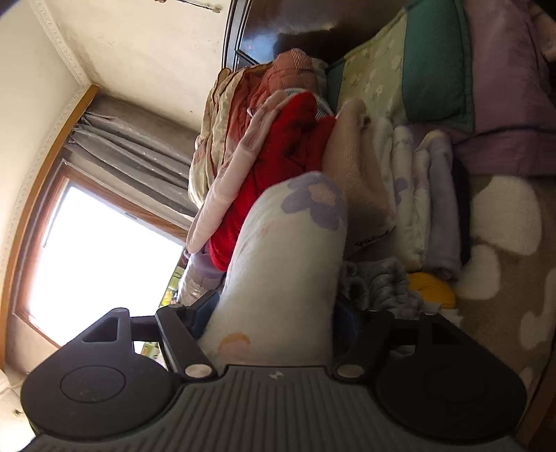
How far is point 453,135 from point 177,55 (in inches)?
50.14

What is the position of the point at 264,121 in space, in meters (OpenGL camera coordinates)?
(-0.010, 0.111, -0.236)

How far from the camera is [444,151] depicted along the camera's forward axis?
0.241 m

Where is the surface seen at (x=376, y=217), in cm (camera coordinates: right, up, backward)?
(8.2, 1.4, -19.8)

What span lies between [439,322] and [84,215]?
7.928 ft

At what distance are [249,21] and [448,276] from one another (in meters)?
0.880

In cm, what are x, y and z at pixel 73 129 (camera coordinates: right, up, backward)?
(-175.6, 92.1, -160.6)

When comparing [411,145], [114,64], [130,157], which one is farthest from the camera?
[130,157]

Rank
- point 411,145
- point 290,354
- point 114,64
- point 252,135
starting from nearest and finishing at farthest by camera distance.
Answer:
point 290,354 → point 252,135 → point 411,145 → point 114,64

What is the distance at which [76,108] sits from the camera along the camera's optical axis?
1.535 metres

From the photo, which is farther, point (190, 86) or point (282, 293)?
point (190, 86)

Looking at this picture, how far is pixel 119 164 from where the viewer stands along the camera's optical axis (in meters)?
1.706

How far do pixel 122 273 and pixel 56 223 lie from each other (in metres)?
0.876

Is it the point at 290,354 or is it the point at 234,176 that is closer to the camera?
the point at 290,354

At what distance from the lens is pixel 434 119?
266 mm

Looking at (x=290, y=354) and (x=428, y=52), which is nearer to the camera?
(x=290, y=354)

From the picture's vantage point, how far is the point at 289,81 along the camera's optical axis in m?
0.541

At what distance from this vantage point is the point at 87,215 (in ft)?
5.896

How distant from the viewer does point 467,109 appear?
206mm

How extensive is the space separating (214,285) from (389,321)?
1.004 feet

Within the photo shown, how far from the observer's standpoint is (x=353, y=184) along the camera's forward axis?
0.192 m

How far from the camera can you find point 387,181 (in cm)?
24.3

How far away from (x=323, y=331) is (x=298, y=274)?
0.025 metres
